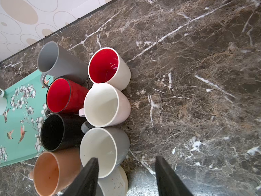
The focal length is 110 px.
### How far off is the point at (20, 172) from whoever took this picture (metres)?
0.413 m

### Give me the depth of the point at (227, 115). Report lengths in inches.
9.1 in

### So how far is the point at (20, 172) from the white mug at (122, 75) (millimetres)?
528 mm

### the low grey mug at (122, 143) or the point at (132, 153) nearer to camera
The low grey mug at (122, 143)

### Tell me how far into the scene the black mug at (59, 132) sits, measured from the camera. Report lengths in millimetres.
311 mm

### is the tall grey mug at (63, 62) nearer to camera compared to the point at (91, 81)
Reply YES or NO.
YES

